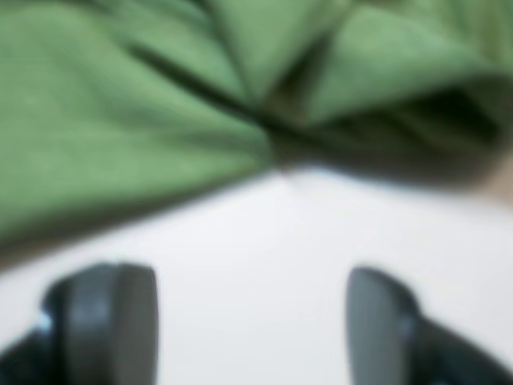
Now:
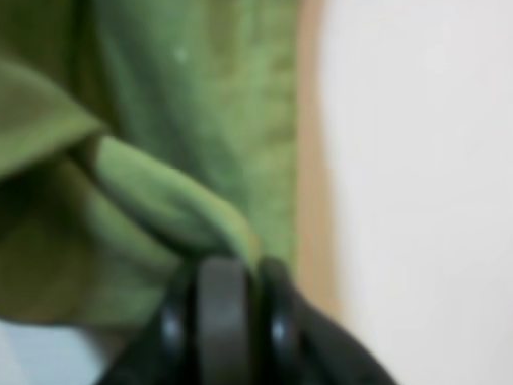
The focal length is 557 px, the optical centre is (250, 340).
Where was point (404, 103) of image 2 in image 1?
out of view
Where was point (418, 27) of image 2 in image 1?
out of view
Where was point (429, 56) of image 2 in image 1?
out of view
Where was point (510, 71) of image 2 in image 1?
out of view
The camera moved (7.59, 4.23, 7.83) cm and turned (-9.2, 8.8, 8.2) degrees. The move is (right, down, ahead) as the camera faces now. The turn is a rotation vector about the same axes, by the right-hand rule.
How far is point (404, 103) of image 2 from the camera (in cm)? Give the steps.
Match in image 1: out of view, so can't triangulate
Estimated depth ≈ 15.5 cm
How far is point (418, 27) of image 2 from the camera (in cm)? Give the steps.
Match in image 1: out of view, so can't triangulate
Estimated depth ≈ 15.2 cm
